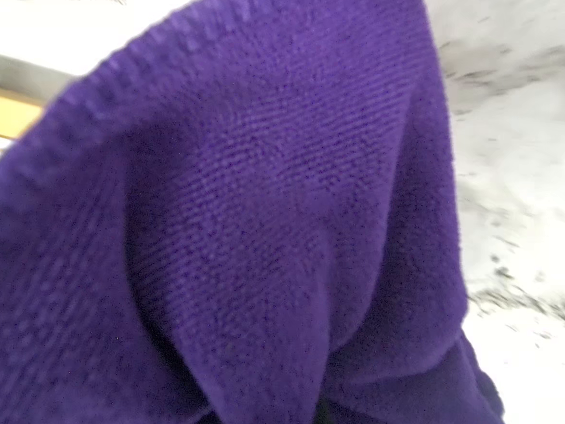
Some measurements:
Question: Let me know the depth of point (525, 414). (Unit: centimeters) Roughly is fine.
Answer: About 17 cm.

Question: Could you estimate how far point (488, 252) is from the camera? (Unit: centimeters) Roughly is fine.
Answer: About 15 cm.

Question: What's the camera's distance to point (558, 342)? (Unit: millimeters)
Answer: About 160 mm.

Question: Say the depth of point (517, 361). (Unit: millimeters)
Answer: About 164 mm.

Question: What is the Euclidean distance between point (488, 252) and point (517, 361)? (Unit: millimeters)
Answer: About 55 mm.

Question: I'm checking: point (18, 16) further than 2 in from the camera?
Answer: Yes.

